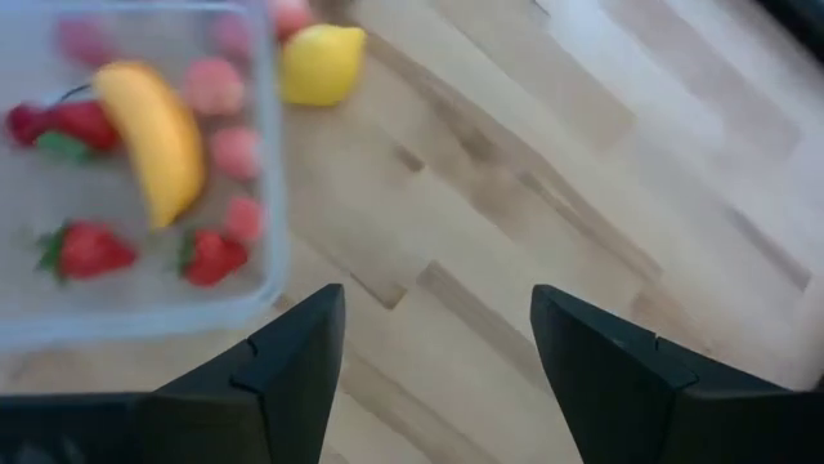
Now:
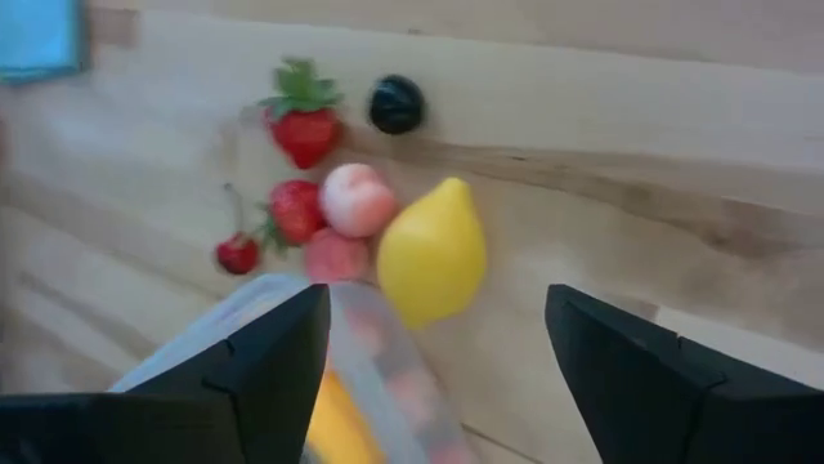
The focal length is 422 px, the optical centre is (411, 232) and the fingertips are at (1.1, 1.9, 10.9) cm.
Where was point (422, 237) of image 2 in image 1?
[329, 43]
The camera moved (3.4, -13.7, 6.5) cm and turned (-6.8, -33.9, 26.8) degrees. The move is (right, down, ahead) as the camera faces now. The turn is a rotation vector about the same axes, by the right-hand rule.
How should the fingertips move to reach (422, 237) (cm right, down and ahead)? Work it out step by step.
Match in image 1: (329, 43)
Lens distortion: small
With the camera's turn undone = (329, 43) rotated by (6.8, 33.9, -26.8) degrees = (484, -18)
Parallax in y = -18 - 237 = -255 px
Pixels from centre = -18 - 232 = -250 px
Depth = (focal length · move down - pixels from centre · move ahead) / parallax = (422 · (-13.7) - (-250) · 6.5) / (-255) = (-5781.4 - (-1625)) / (-255) = -4156.4 / (-255) = 16.3 cm
Right of the camera = (x - centre x) · depth / focal length = (422 - 411) · 16.3 / 422 = 0.4 cm
Down from the camera = (y - centre y) · depth / focal length = (237 - 232) · 16.3 / 422 = 0.2 cm
From the fingertips = (right, down, depth) - fingertips = (0.4, 0.2, 16.3) - (1.1, 1.9, 10.9) = (-0.7, -1.7, 5.4) cm
Would closing now pinch that exact spot? no
